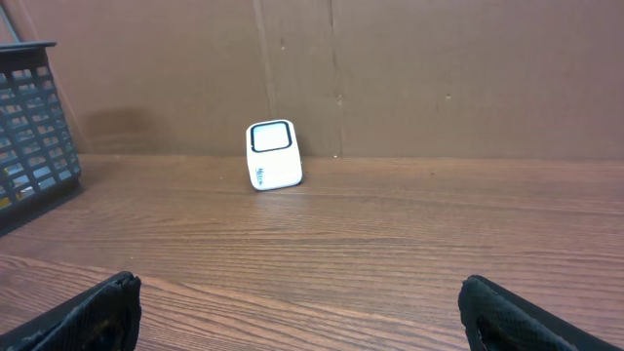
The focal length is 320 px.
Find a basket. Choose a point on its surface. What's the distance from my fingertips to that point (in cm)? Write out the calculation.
Where the fingertips would meet: at (308, 290), depth ≈ 9.5 cm
Basket: at (40, 167), depth ≈ 55.0 cm
Ahead = object depth - fingertip depth = 55.0 - 9.5 = 45.5 cm
Right of the fingertips ≈ -47.2 cm
Down from the fingertips ≈ -4.7 cm
Distance = sqrt(ahead^2 + right^2 + down^2) = sqrt(45.5^2 + (-47.2)^2 + (-4.7)^2) = 65.7 cm
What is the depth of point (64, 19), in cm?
73.7
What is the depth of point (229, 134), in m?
0.721
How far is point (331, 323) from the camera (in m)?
0.295
